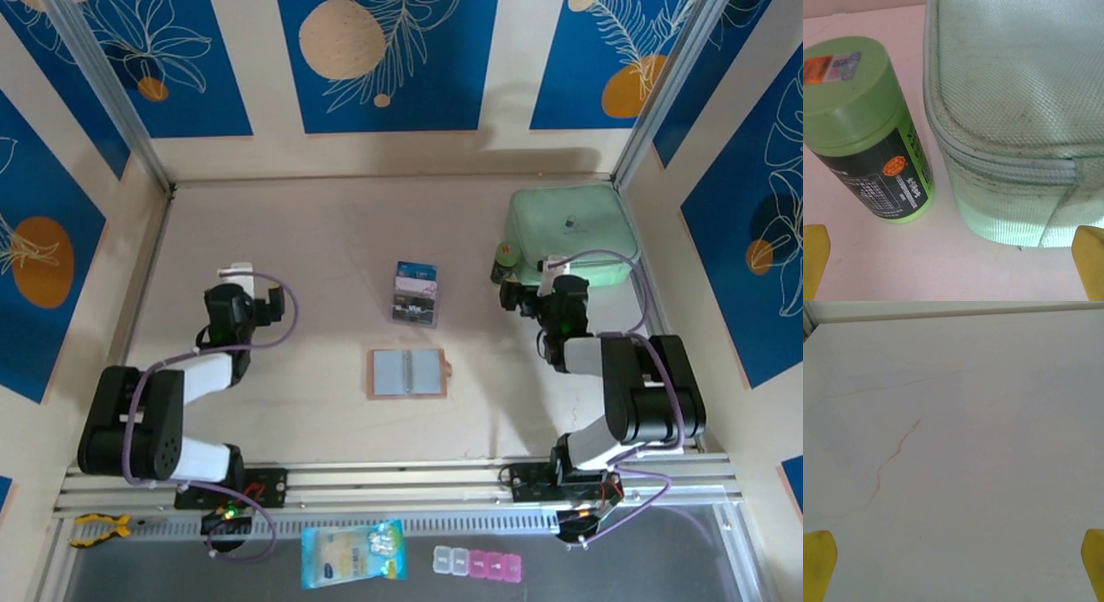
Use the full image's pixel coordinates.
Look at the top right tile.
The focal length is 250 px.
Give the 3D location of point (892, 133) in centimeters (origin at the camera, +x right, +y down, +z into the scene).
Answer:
(-2.6, -0.7, 10.6)

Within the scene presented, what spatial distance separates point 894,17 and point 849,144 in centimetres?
31.3

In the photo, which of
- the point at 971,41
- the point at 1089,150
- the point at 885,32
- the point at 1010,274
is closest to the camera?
the point at 1089,150

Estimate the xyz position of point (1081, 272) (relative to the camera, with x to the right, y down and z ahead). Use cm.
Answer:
(4.7, 4.4, 9.0)

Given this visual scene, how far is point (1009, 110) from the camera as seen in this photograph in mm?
92

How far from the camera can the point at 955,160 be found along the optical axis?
0.10 meters

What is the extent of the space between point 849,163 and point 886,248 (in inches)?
3.10

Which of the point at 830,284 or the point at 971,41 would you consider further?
the point at 830,284

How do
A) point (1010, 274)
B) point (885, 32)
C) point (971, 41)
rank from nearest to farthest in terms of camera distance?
point (971, 41) → point (1010, 274) → point (885, 32)

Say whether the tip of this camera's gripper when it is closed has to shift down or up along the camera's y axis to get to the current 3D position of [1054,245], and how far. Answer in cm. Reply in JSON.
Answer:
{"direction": "down", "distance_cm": 2.0}

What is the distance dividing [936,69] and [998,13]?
2.24 inches

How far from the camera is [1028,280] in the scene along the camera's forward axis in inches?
5.48

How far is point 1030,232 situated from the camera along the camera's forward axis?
12.5cm

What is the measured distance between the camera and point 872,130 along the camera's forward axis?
0.317 ft

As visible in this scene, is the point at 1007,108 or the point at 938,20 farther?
the point at 938,20

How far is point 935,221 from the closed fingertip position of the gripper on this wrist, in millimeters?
74

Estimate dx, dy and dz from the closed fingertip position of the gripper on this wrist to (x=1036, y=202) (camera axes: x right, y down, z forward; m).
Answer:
(0.034, -0.013, 0.005)

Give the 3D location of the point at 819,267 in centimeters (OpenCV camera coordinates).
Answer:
(-4.9, 4.2, 8.7)

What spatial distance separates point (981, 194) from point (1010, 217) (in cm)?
2.2

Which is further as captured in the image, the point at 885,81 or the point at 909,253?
the point at 909,253

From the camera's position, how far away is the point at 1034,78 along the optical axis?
0.10 m

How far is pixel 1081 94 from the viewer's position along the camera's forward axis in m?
0.09

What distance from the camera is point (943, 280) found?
0.14 metres

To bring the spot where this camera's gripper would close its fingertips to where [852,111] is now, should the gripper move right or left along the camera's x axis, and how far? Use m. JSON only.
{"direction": "left", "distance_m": 0.035}

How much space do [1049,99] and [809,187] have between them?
18.7 cm

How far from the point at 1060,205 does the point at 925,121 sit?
0.481 ft

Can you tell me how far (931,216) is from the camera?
0.17 m
